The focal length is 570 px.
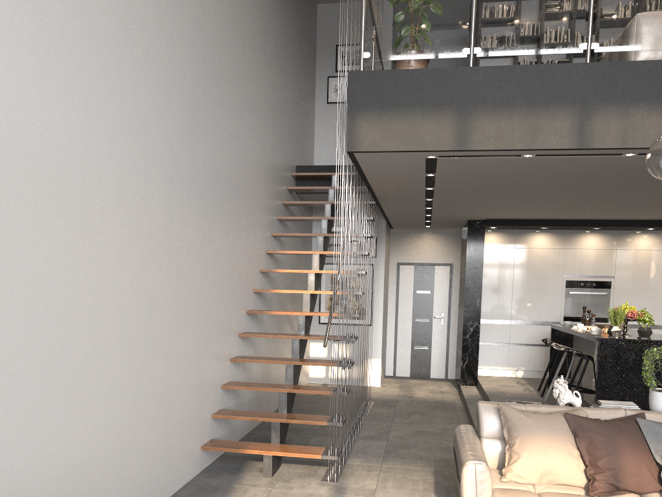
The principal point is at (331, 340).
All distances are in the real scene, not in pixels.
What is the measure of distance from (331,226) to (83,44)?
4423mm

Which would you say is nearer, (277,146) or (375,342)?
(277,146)

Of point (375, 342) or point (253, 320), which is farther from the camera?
point (375, 342)

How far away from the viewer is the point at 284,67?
23.0 feet

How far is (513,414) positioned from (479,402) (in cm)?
30

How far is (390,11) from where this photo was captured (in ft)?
14.2

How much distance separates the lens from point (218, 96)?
4.90m

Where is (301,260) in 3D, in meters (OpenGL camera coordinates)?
(-0.44, 1.19, -8.42)

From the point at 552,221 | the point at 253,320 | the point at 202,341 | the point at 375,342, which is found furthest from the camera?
the point at 375,342

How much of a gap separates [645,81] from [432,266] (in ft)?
19.9

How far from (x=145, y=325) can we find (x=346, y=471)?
219 centimetres

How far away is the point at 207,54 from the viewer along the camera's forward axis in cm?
461

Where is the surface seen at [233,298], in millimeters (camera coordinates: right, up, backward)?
(-947, 412, -5469)

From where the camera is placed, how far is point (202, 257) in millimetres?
4671

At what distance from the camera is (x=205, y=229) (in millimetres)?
4715

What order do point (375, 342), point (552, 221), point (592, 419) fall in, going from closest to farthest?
point (592, 419) → point (552, 221) → point (375, 342)

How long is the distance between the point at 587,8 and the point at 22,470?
8.84 meters

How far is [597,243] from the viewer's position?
857 centimetres

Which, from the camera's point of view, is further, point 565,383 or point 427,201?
point 427,201

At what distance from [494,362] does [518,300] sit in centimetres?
103

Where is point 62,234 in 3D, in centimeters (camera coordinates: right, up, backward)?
(-136, 54, -287)

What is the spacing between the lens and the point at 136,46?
138 inches

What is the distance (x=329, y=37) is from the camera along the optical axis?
8811mm
